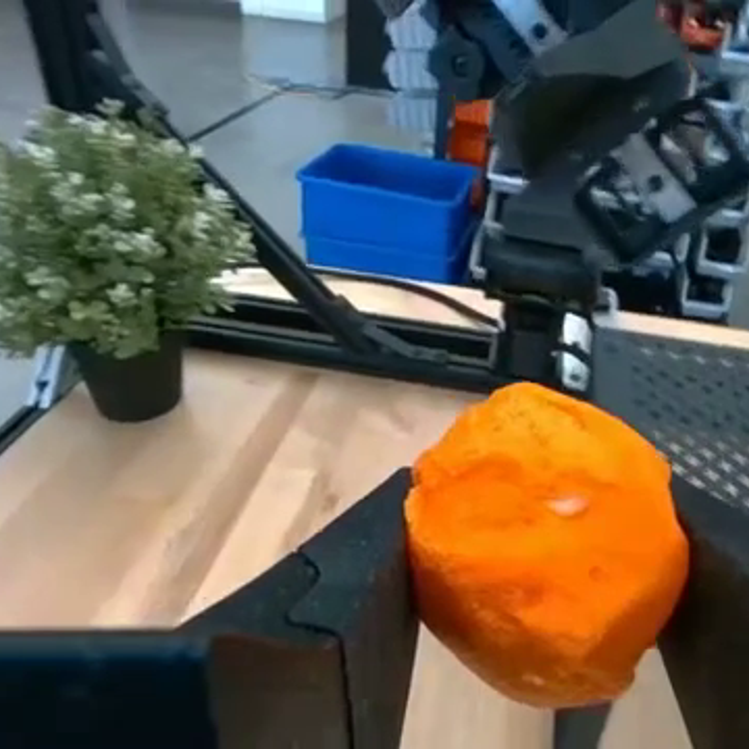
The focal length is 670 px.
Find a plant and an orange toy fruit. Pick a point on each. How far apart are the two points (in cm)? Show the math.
Plant: at (84, 256), depth ~ 40.4 cm
Orange toy fruit: at (541, 519), depth ~ 8.0 cm
Offset across the image ~ 25.3 cm
Depth offset = 40.4 - 8.0 = 32.4 cm
Distance = sqrt(offset across the image**2 + depth offset**2) = sqrt(25.3**2 + 32.4**2) = 41.1 cm
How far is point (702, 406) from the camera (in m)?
0.359
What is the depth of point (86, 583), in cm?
39.3
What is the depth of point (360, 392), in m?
0.572
